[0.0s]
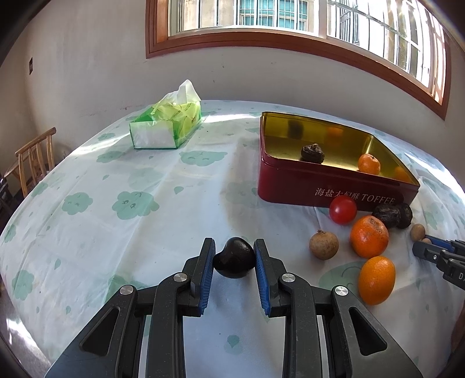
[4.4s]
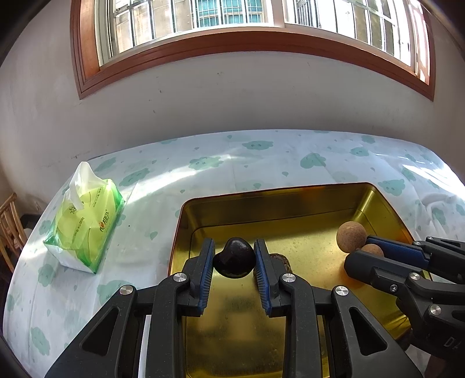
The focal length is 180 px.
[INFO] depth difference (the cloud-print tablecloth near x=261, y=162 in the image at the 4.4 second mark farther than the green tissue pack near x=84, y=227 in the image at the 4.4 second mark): 15.6 centimetres
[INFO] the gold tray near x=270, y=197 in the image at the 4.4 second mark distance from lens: 19.0 centimetres
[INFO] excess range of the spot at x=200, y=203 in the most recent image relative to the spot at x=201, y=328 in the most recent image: 5.9 centimetres
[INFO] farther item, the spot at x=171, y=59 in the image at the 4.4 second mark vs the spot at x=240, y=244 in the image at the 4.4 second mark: the spot at x=171, y=59 in the image at the 4.4 second mark
